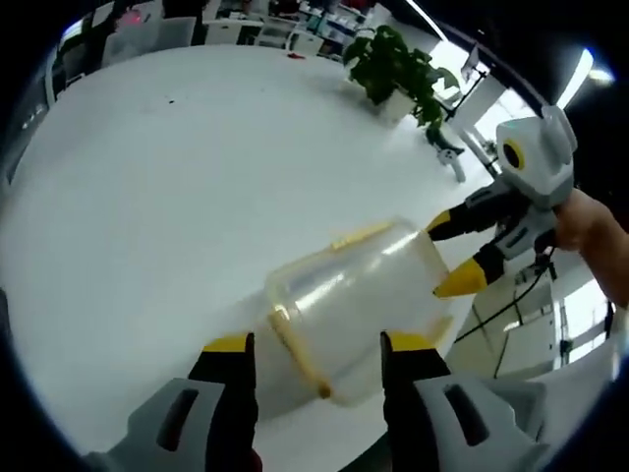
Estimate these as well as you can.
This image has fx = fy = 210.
1. How far is the white table at x=147, y=197 from the potted plant at x=397, y=69 (millimeters)?
602 mm.
2. What is the depth value of the potted plant at x=397, y=69 (millimeters)?
388 mm.
3. Need the camera-distance difference: the surface at x=207, y=224 minus the surface at x=497, y=244. Give it in millimeters.
69 mm.
4. Could you check if the white table at x=147, y=197 is closer to the camera than 430 mm? (yes/no)
Yes.
5. Between the surface at x=251, y=318 and the surface at x=272, y=164, which is nearer the lens?
The surface at x=251, y=318.
6. Given the surface at x=452, y=104 and the surface at x=467, y=279, return the one closer to the camera.
The surface at x=467, y=279.
